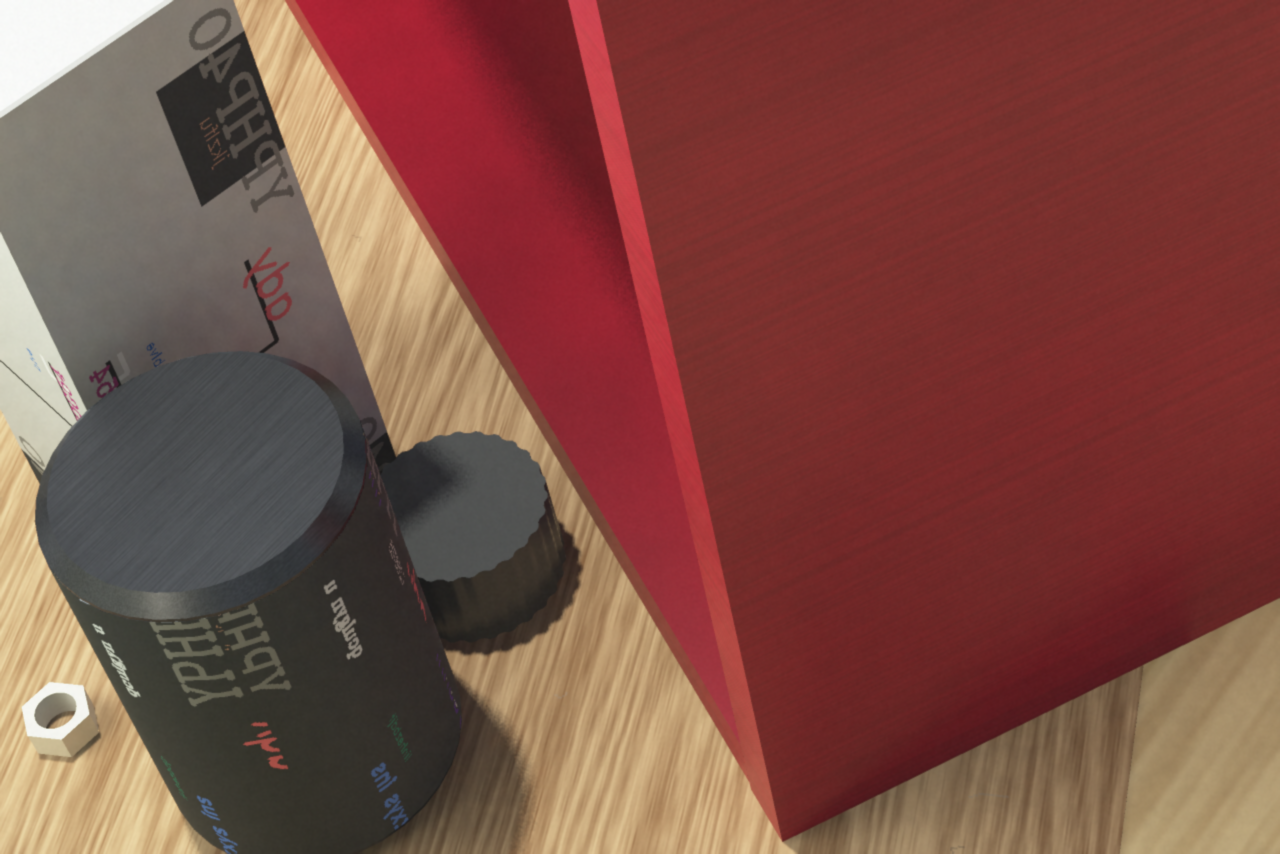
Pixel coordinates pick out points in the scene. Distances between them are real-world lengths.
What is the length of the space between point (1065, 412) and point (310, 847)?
0.21 metres

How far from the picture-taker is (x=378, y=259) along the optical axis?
0.78 metres

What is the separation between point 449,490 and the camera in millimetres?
686

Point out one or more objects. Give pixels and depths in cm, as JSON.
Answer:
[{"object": "nut", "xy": [53, 706], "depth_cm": 69.0}]

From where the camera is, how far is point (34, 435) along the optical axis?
697mm

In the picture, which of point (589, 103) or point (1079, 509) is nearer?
point (1079, 509)

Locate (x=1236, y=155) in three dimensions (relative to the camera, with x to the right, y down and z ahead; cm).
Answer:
(11.7, -5.3, 53.5)

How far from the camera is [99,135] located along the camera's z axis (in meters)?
0.59

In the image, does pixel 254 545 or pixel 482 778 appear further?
pixel 482 778

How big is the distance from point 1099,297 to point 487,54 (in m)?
0.30

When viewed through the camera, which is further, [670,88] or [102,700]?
[102,700]

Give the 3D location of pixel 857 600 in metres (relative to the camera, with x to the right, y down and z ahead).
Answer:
(0.046, 0.037, 0.583)

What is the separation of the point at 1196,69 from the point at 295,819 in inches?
10.65

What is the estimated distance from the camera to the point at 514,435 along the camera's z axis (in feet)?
2.39

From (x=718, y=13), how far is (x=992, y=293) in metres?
0.11

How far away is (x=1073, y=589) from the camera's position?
61.6 centimetres

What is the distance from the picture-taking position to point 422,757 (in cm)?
64.4

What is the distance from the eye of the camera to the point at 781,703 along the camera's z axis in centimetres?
59.7
